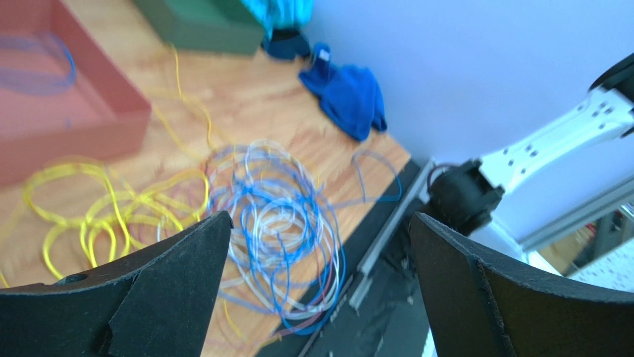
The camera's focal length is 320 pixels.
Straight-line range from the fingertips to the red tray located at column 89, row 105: 33.9 centimeters.
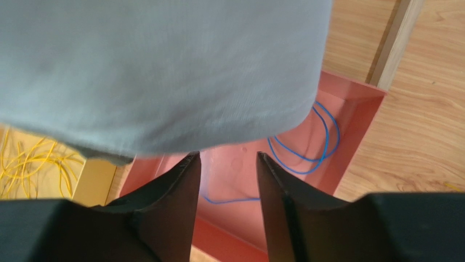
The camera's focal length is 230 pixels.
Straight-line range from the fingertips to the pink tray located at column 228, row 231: 15.7 centimeters.
